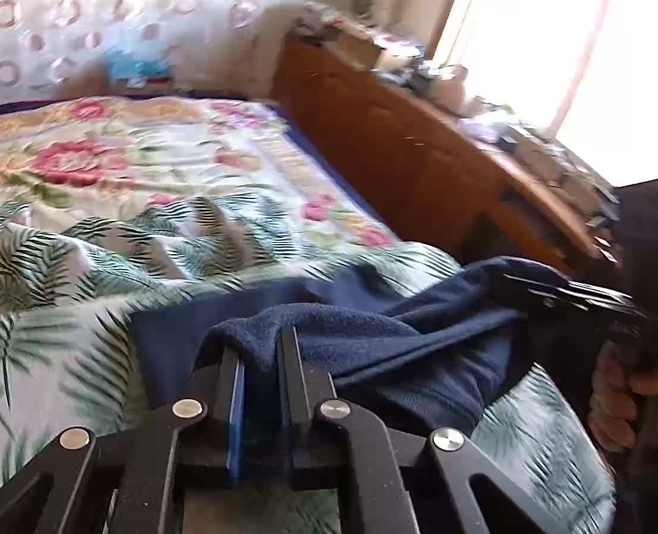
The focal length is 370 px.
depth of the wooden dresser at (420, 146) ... 142 cm.
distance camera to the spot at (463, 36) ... 155 cm.
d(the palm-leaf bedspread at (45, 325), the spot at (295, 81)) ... 197 cm.
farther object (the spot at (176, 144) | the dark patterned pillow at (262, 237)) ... Not in the image.
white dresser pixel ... Not in this picture.
